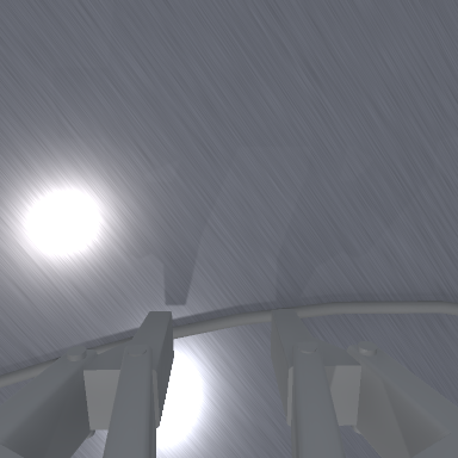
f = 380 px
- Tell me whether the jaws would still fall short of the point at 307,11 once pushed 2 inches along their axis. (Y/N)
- N
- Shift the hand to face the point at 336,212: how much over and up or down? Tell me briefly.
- Move 1.6 inches right and 1.5 inches up.
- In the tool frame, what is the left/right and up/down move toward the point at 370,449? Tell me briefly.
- That's 2.3 inches right and 2.3 inches down.
